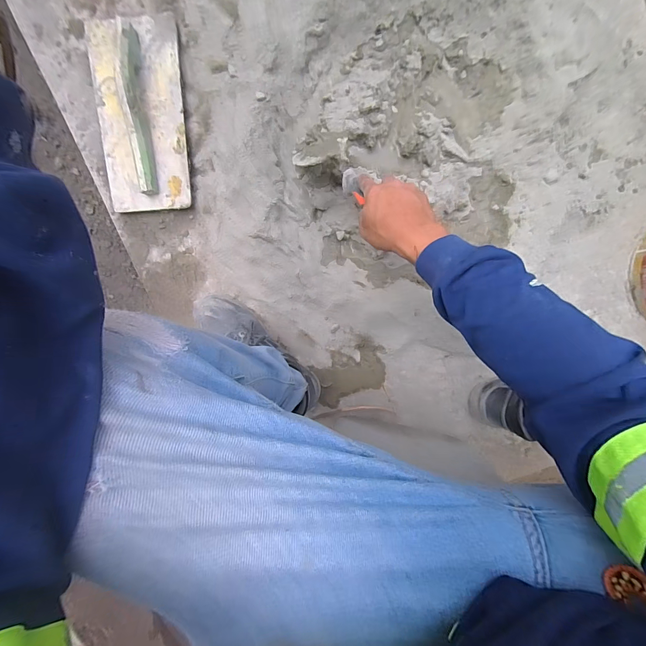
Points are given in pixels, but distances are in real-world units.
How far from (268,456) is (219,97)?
25.94 inches

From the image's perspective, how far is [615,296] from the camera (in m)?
0.628

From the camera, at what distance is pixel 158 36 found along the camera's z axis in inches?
22.31

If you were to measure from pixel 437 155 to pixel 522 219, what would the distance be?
19.9cm

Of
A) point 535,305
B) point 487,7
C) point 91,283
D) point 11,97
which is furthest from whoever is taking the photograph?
point 487,7

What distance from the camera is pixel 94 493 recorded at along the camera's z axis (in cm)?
15.7

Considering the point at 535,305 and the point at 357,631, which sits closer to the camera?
the point at 357,631

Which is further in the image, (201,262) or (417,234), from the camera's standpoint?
(201,262)

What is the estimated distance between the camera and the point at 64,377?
14.3 centimetres

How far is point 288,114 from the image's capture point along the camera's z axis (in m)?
0.578

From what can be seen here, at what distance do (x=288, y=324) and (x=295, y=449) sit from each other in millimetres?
442

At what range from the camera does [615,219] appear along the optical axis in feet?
2.003

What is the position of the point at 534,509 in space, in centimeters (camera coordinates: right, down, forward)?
(17.5, 15.4, 26.7)

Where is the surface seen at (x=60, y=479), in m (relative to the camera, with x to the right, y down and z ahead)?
(-0.116, 0.069, 0.143)

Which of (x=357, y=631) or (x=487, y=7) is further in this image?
(x=487, y=7)

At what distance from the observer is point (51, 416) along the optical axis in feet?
0.449

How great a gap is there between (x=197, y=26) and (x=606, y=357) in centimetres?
78.3

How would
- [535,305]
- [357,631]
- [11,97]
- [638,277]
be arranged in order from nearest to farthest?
[11,97], [357,631], [535,305], [638,277]

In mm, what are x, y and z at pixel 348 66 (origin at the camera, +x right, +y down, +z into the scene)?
(46, -462, 578)

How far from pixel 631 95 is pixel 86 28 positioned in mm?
988

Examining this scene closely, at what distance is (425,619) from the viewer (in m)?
0.218

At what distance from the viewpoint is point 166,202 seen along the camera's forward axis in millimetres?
596

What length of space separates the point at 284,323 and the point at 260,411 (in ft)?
1.426
